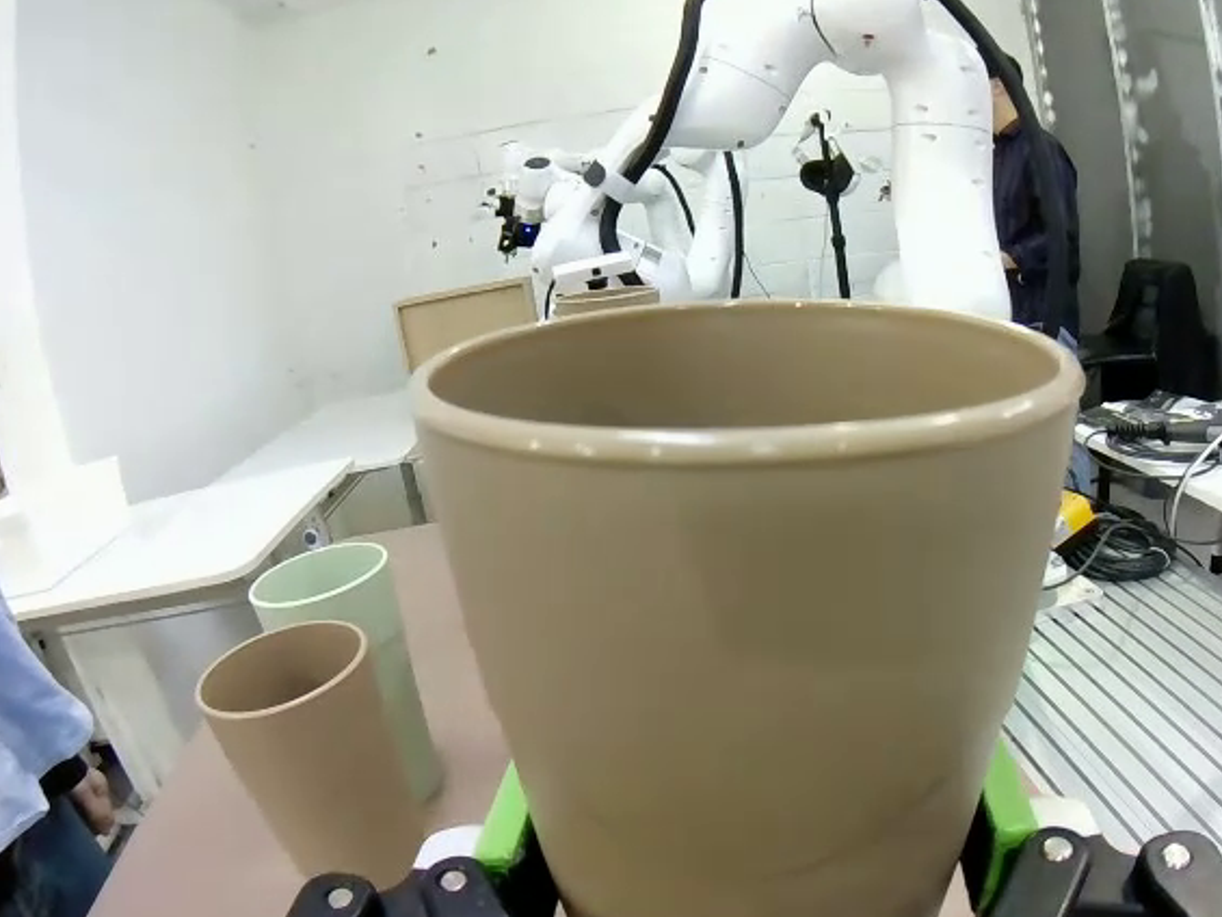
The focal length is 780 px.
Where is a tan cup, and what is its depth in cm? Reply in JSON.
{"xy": [749, 530], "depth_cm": 5.8}
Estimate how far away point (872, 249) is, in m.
3.123
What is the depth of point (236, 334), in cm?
252.4
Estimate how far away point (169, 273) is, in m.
2.053
